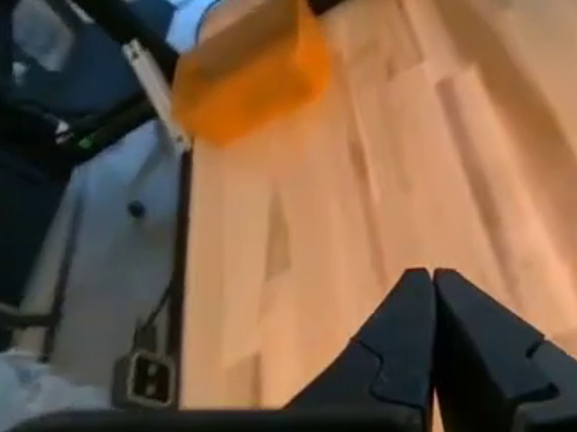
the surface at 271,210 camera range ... 58.5 centimetres
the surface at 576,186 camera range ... 38.8 centimetres
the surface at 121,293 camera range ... 216.9 centimetres
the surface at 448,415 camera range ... 8.6 centimetres
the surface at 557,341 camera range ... 34.8 centimetres
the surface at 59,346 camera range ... 225.4 centimetres
